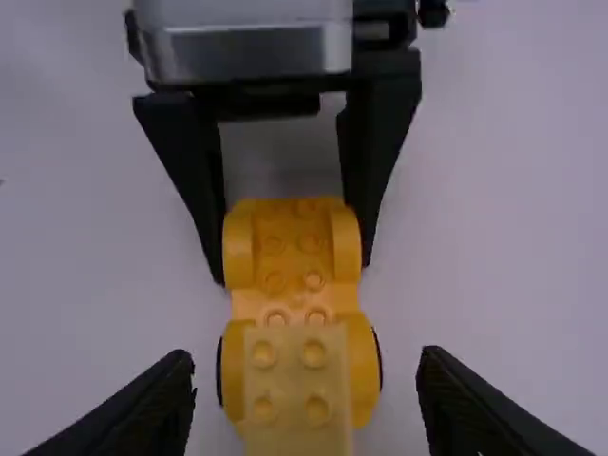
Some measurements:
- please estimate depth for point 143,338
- About 6.5 inches.
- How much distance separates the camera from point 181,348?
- About 6.5 inches.
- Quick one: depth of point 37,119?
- About 8.4 inches.
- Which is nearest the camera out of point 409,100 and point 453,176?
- Point 409,100.
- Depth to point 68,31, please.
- About 9.6 inches.
